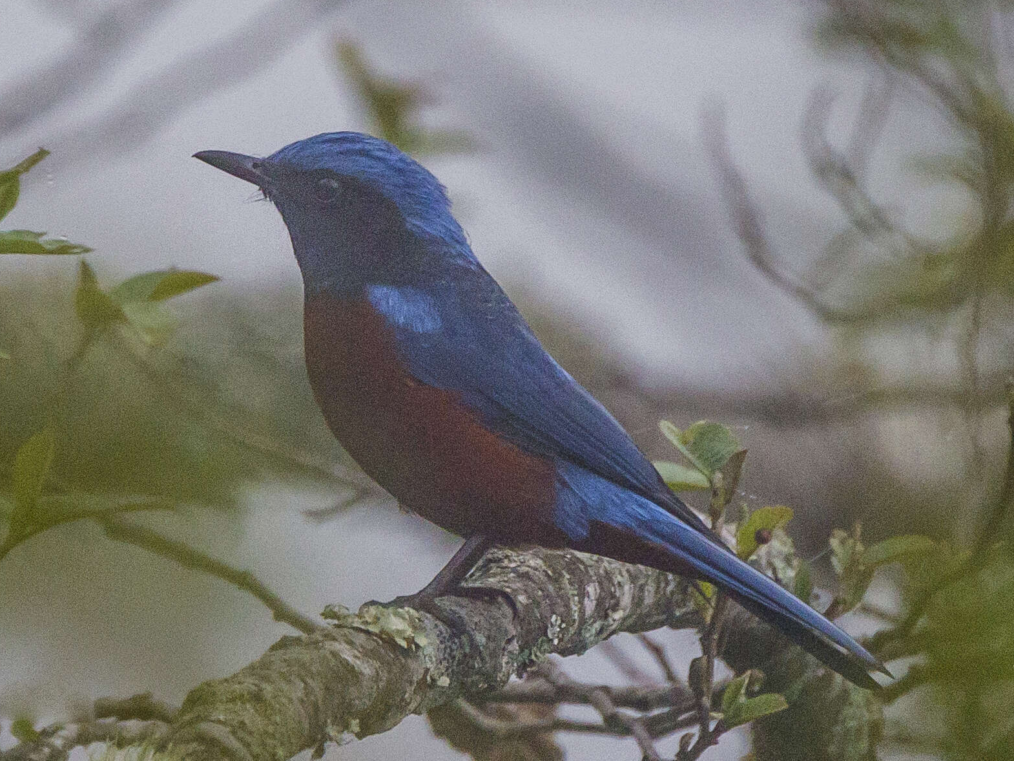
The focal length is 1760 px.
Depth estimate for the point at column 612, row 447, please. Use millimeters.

410mm

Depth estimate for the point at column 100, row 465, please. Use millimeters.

460mm

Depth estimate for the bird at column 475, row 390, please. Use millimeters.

412mm

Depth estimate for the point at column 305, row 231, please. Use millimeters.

415mm

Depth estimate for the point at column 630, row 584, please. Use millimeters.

449mm

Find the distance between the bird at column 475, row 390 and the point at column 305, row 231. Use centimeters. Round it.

5cm

